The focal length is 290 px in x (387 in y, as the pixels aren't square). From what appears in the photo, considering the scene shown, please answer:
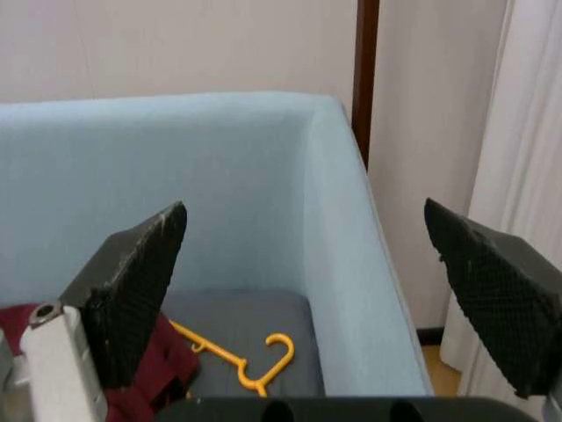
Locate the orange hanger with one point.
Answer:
[224,354]

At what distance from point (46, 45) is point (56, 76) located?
0.185 feet

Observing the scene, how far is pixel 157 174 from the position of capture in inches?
25.61

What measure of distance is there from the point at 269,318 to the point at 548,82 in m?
0.712

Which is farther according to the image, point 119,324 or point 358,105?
point 358,105

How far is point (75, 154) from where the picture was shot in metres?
0.636

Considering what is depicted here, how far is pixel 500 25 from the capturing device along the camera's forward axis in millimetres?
755

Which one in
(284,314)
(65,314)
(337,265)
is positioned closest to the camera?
(65,314)

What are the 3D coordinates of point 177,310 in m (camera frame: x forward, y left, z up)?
(0.625, 0.221, -0.160)

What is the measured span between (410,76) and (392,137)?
0.130 metres

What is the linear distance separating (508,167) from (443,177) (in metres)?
0.162

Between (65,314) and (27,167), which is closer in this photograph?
(65,314)

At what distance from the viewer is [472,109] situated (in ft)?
2.673

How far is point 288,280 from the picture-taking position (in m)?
0.721

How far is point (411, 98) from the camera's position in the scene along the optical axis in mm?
800

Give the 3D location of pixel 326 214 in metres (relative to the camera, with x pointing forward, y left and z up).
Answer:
(0.494, -0.083, -0.002)

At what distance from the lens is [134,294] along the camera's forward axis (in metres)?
0.084

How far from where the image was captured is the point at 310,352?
54.5 cm
